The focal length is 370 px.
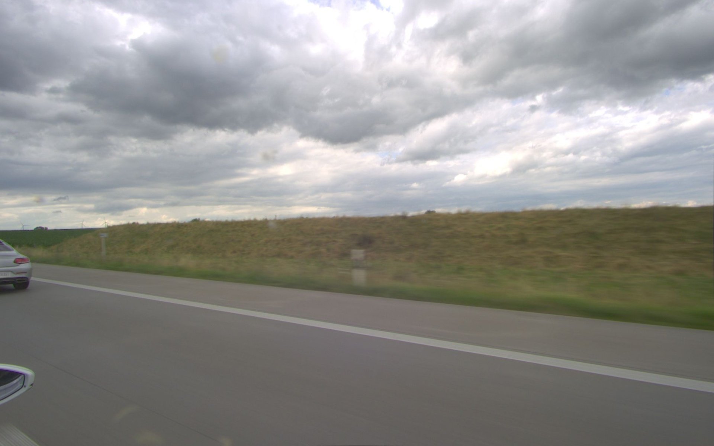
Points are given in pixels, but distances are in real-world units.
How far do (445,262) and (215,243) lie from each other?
2685cm

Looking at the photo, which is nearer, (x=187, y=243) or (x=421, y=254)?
(x=421, y=254)

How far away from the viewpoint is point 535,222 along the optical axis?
28095 millimetres

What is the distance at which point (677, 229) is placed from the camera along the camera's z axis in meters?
23.2

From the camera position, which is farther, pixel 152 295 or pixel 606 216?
pixel 606 216

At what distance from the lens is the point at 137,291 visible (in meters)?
9.56

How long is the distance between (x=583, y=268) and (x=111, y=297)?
926 inches

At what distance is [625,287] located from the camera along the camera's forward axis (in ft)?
52.9

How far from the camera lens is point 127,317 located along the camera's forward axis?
660cm

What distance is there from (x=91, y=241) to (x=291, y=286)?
194ft

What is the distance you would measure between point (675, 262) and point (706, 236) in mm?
3434

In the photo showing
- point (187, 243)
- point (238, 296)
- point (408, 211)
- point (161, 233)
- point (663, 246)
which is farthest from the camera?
point (161, 233)

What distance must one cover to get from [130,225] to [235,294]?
59.5 metres

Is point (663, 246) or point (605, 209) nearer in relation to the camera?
point (663, 246)

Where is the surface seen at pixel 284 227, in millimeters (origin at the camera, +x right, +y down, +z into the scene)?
(-7983, -251, 40132)

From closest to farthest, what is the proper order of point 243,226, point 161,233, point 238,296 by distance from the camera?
1. point 238,296
2. point 243,226
3. point 161,233

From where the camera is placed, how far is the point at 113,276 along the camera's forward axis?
42.4 feet

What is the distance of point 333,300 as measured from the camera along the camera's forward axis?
827 centimetres

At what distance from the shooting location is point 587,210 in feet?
91.8

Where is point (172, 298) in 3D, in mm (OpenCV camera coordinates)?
(-4333, 1538, 8546)

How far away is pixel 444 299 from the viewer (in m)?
7.92

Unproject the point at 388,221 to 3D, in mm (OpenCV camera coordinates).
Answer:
(2966, -782, 35372)

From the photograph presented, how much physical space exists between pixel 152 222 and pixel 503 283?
54.7 meters
